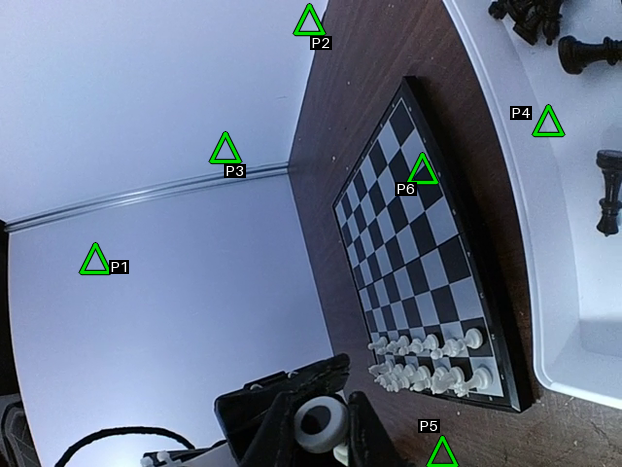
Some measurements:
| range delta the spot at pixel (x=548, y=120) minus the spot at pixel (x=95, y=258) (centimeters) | -63.0 |
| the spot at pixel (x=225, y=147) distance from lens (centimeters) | 76.4 |
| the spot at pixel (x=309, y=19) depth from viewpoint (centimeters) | 45.5 |
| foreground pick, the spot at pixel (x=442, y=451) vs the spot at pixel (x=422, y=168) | spot at pixel (x=422, y=168) |
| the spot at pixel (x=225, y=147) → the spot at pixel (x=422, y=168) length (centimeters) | 60.9 |
